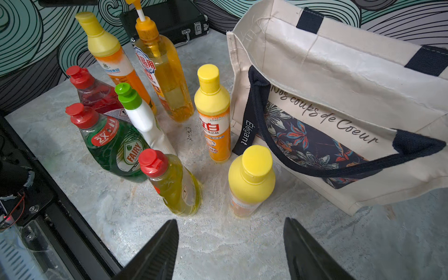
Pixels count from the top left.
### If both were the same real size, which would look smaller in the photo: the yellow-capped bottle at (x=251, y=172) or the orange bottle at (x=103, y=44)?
The orange bottle

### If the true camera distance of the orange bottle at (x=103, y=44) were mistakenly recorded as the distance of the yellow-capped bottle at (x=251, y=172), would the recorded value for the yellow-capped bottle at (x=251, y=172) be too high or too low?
Too high

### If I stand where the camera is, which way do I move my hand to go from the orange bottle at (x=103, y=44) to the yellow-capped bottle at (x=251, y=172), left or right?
Right

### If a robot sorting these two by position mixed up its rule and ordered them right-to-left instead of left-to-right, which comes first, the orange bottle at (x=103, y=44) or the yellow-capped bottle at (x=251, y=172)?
The yellow-capped bottle

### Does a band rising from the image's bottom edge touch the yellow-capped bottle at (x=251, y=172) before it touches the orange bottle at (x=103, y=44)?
Yes

